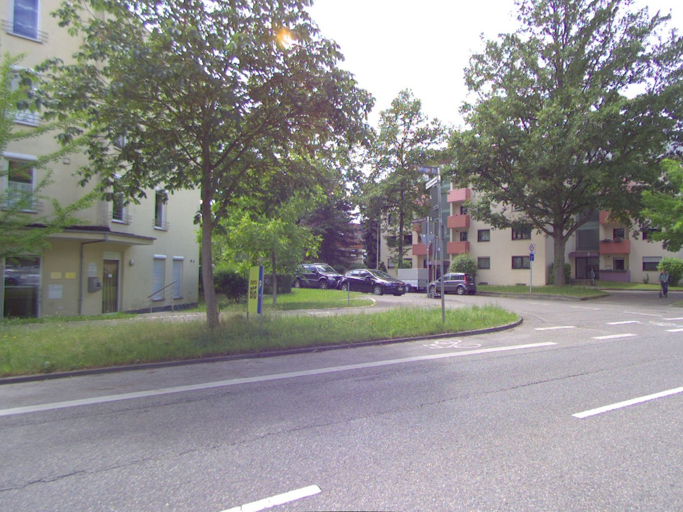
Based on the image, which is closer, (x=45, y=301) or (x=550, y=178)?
(x=45, y=301)

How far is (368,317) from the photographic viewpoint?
10496 mm

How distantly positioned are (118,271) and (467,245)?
1356 inches

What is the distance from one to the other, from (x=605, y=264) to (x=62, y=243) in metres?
42.9

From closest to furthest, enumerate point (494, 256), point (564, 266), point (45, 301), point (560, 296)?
point (45, 301)
point (560, 296)
point (564, 266)
point (494, 256)

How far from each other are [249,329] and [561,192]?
2755 centimetres

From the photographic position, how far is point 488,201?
42.1m

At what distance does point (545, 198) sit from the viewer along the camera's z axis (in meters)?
28.3

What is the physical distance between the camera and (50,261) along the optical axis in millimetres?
15189

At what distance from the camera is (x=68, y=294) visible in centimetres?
1550

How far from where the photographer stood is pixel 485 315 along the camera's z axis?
11.8 meters

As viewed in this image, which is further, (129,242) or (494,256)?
(494,256)

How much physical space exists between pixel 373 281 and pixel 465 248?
23768mm

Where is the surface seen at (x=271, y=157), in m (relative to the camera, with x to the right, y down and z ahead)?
(-1.59, -2.15, 9.60)

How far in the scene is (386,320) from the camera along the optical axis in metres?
10.2

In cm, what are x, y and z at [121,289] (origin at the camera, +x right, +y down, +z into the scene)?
(-926, 137, 1800)

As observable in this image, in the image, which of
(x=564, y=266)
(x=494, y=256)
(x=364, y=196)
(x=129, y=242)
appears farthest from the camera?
(x=494, y=256)

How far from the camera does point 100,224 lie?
15039 millimetres

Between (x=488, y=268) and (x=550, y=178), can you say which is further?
(x=488, y=268)

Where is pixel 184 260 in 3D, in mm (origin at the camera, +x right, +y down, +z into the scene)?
(-8342, 210, 22653)

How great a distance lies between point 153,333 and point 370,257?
171 ft

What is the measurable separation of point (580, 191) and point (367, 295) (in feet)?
68.4

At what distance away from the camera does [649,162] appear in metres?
24.9
